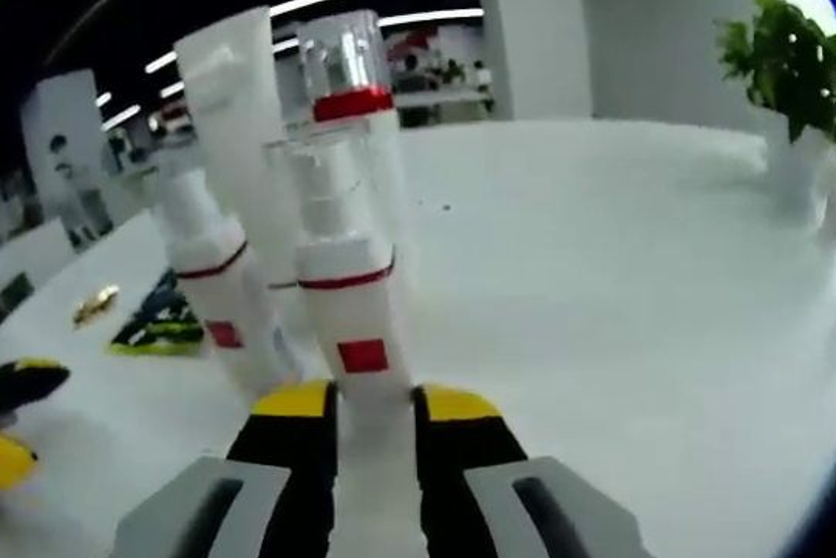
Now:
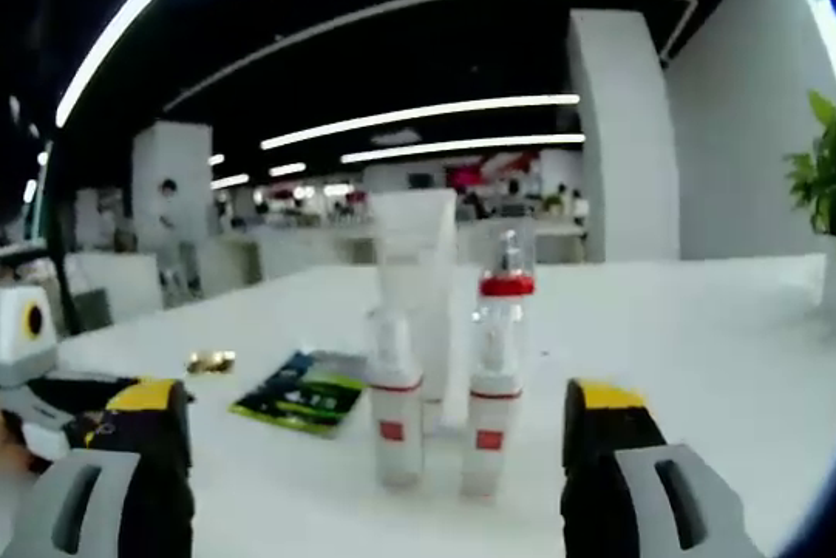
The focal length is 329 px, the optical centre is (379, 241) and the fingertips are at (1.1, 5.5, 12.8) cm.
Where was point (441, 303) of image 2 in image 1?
[269, 151]
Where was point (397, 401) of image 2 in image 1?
[213, 290]
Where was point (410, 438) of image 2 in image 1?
[253, 341]
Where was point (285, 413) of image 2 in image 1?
[155, 337]
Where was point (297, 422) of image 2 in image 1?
[166, 345]
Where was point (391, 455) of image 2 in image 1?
[239, 368]
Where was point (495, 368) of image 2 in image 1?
[331, 231]
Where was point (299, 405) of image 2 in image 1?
[168, 324]
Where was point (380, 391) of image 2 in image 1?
[189, 281]
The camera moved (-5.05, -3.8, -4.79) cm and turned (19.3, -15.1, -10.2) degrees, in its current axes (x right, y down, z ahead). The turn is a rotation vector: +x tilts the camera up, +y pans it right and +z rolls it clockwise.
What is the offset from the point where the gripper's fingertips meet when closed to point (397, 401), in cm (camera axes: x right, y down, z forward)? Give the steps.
Same point in image 1: (213, 290)
Lens distortion: too large to triangulate
Depth ≈ 16.3 cm
Right of the camera ≈ 1.0 cm
Down from the camera ≈ 8.6 cm
From the fingertips = (right, down, depth) - fingertips = (1.0, 8.6, 16.3) - (1.1, 5.5, 12.8) = (-0.1, 3.1, 3.5) cm
If I closed now, would that point be between the fingertips? no
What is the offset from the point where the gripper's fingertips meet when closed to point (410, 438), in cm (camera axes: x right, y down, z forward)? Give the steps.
Same point in image 1: (253, 341)
Lens distortion: too large to triangulate
Depth ≈ 16.5 cm
Right of the camera ≈ 1.8 cm
Down from the camera ≈ 11.4 cm
From the fingertips = (right, down, depth) - fingertips = (1.8, 11.4, 16.5) - (1.1, 5.5, 12.8) = (0.7, 5.9, 3.7) cm
If I closed now, would that point be between the fingertips? no
